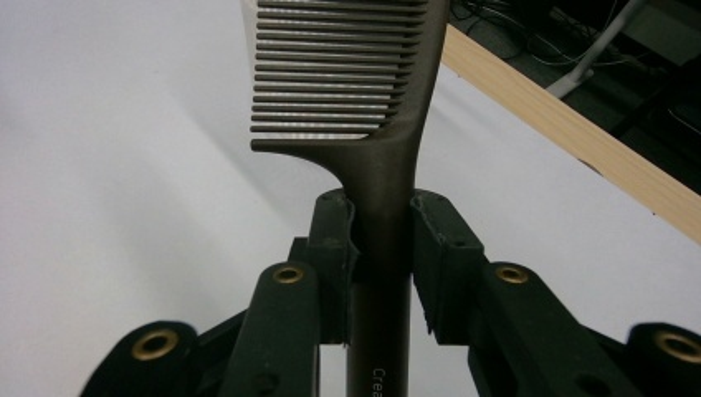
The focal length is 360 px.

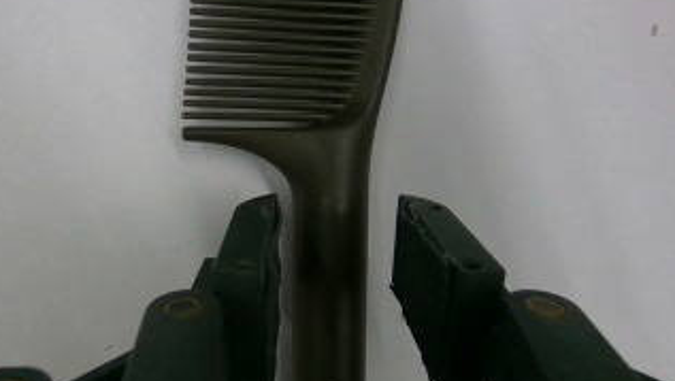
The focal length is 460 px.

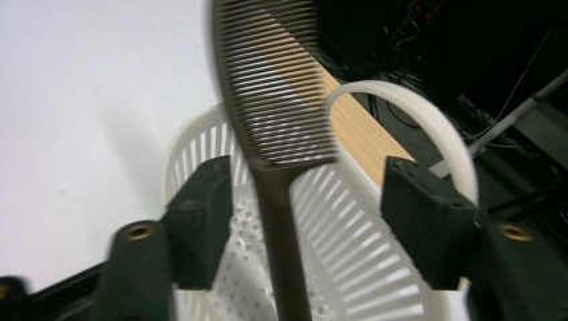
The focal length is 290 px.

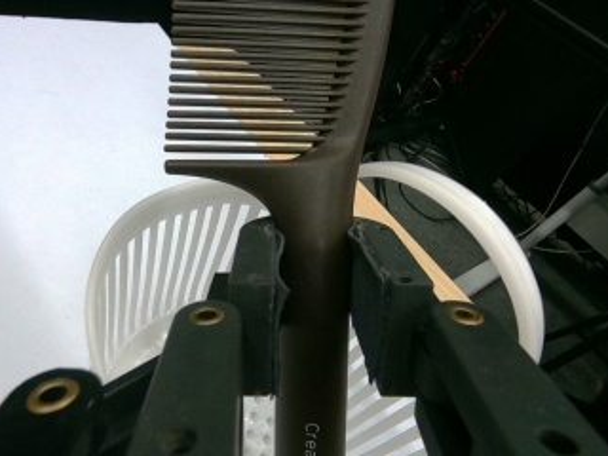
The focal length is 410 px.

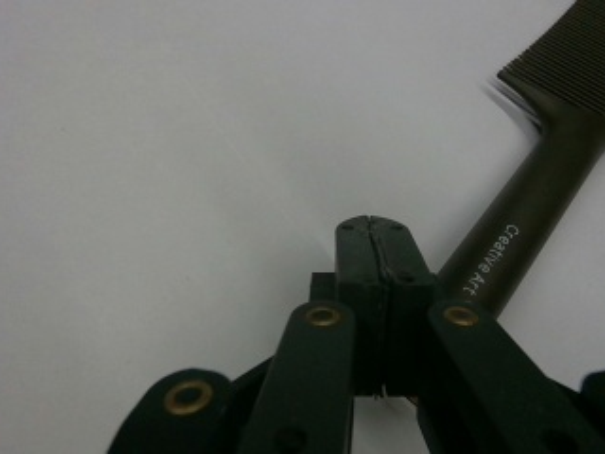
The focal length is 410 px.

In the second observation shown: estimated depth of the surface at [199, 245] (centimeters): 11.6
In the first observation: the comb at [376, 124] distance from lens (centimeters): 9.4
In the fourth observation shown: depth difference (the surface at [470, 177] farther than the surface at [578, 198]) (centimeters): 27.3
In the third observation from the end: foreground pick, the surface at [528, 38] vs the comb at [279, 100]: comb at [279, 100]
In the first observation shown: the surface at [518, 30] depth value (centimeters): 158.1
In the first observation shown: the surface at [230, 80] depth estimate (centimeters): 30.1
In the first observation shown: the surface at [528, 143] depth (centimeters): 31.0
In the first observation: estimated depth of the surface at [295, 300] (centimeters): 6.2
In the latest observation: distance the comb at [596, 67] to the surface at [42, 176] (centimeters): 19.7
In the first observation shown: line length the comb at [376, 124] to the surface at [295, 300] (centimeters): 5.1
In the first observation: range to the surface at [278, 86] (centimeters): 9.4
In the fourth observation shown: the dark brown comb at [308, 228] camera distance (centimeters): 8.8
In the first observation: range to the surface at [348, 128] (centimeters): 9.4
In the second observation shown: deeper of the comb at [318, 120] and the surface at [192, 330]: comb at [318, 120]
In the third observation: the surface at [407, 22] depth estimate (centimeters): 156.1
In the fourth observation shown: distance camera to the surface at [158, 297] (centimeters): 17.7
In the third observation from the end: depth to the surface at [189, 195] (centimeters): 7.1
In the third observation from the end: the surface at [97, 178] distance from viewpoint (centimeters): 20.6
